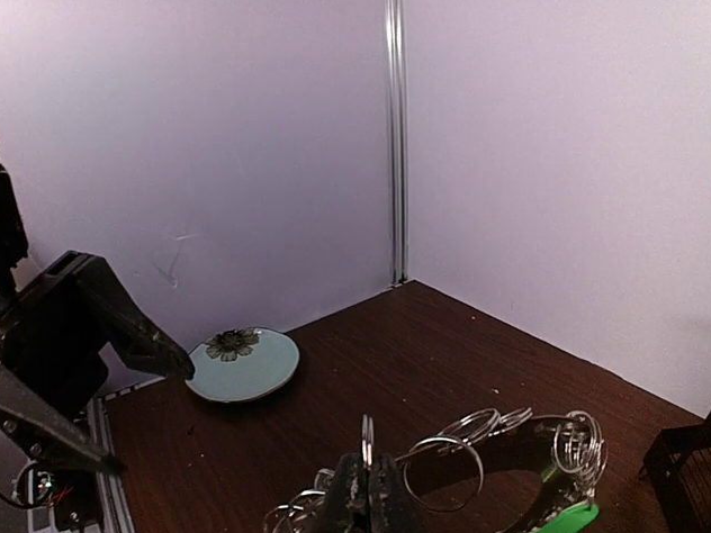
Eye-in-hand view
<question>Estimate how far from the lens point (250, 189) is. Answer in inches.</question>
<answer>Approximately 26.1 inches.</answer>
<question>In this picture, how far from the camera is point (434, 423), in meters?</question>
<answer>Depth: 0.489 meters.</answer>
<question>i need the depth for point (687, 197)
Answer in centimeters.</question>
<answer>38.1 centimeters.</answer>
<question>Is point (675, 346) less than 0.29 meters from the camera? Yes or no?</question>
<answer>no</answer>
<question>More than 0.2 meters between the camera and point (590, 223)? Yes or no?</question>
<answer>yes</answer>
